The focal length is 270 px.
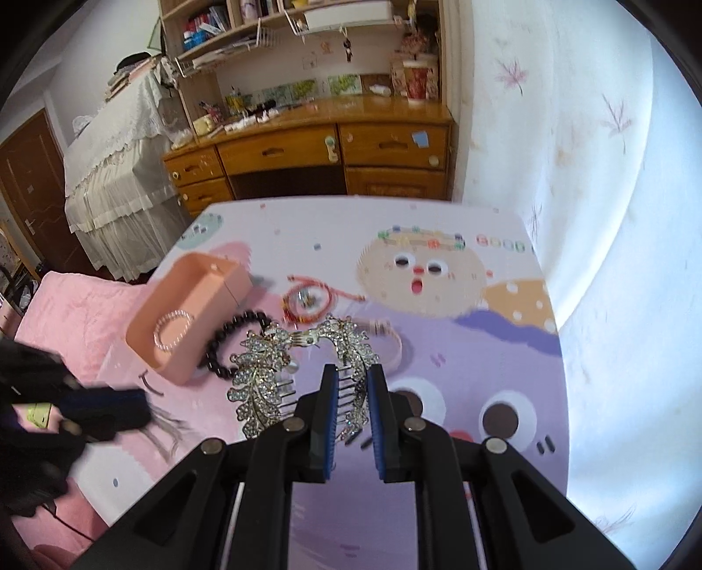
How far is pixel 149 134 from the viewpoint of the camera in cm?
81.6

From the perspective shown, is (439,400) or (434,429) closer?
(434,429)

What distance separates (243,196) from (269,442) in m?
1.178

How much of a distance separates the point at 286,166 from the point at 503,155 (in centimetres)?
73.5

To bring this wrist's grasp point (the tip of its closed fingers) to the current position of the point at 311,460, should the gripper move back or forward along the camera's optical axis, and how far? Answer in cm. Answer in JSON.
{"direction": "back", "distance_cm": 6.1}

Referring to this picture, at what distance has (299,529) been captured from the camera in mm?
174

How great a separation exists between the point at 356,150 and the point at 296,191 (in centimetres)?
48.6

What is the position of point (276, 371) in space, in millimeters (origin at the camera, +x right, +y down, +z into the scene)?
(-41, 37, 136)

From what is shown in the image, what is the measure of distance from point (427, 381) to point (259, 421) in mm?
179

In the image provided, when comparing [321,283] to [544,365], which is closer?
[544,365]

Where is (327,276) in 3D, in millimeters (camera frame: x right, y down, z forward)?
(-33, -34, 356)

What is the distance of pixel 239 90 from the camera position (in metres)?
1.014

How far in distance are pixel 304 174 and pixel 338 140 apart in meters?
0.305

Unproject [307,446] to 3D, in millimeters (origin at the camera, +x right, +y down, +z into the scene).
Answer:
(-14, 45, 74)

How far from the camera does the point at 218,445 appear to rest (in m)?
0.065

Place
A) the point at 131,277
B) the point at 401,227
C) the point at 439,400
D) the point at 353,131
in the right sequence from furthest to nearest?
1. the point at 131,277
2. the point at 353,131
3. the point at 401,227
4. the point at 439,400

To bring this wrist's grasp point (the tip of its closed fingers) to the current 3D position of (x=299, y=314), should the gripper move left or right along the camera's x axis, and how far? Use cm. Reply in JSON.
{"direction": "left", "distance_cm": 6.5}

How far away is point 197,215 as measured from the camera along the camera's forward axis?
1.130 m

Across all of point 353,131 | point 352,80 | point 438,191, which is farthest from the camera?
point 352,80

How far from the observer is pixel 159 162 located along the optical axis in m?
0.927

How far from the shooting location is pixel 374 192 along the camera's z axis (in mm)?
879

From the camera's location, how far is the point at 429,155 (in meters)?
0.718

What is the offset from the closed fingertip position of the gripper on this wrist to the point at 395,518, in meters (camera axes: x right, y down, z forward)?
(0.036, 0.151, 0.046)

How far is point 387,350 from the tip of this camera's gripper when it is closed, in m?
0.156

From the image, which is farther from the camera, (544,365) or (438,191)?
(438,191)

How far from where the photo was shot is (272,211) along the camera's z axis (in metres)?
0.481

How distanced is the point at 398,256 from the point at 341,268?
8.0cm
